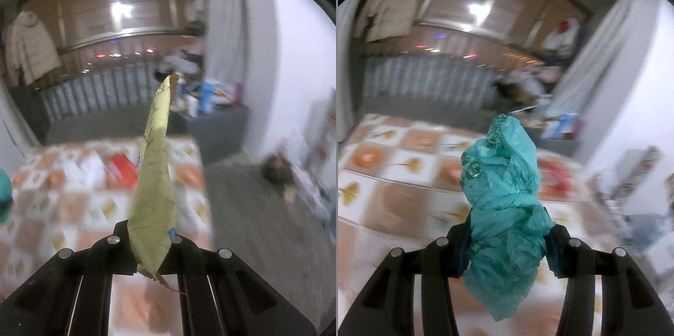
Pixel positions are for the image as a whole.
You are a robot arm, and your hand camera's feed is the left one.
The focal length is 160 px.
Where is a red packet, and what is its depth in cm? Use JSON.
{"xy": [122, 169], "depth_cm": 42.5}
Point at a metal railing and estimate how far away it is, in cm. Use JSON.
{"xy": [100, 96], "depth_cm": 204.5}
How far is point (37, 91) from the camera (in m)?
1.853
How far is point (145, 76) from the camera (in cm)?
187.0
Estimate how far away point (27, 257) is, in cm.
24.5
